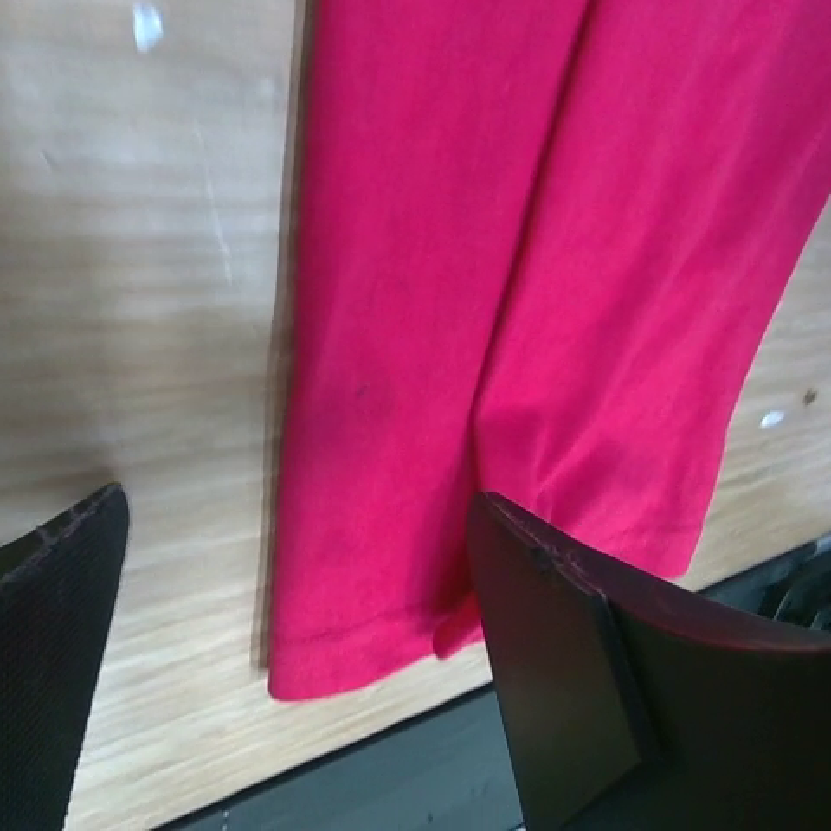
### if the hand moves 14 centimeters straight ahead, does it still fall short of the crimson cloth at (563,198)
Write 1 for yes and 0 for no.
0

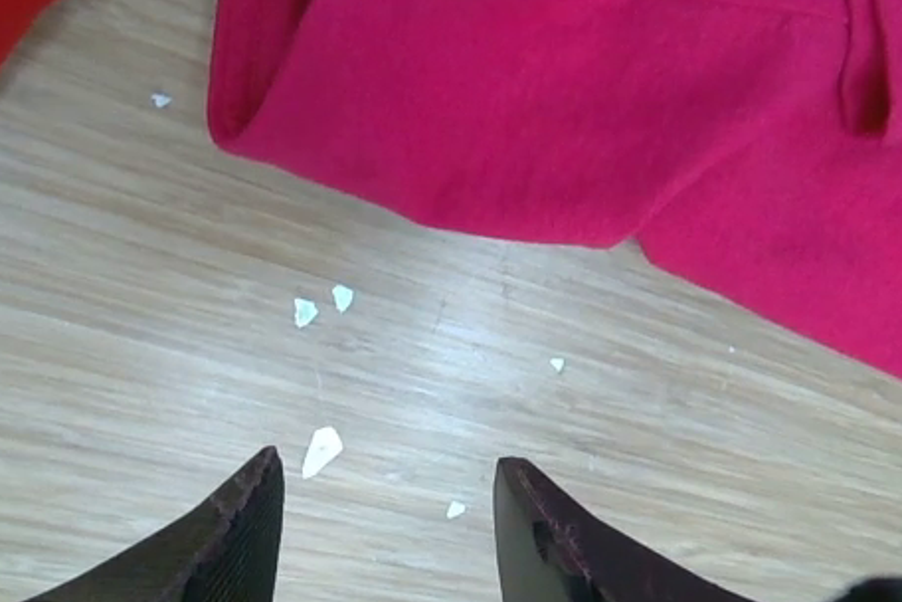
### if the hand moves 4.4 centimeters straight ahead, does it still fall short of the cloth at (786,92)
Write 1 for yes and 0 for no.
1

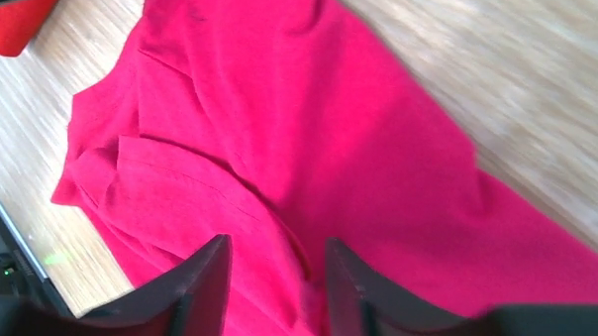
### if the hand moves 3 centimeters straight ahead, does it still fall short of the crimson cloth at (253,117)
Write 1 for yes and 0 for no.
1

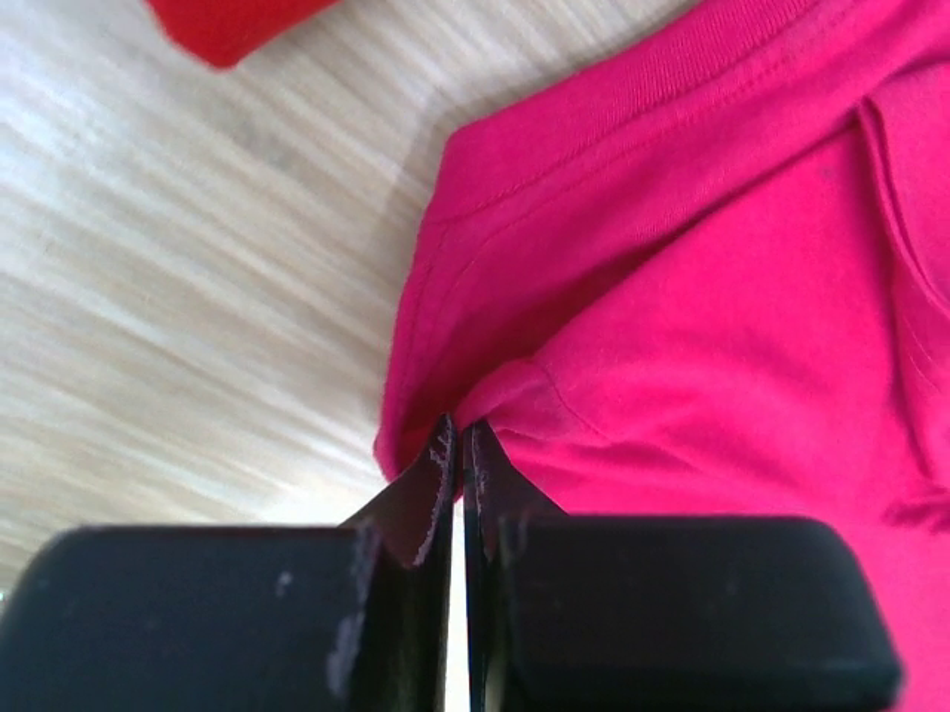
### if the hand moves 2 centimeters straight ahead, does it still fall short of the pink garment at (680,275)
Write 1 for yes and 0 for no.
1

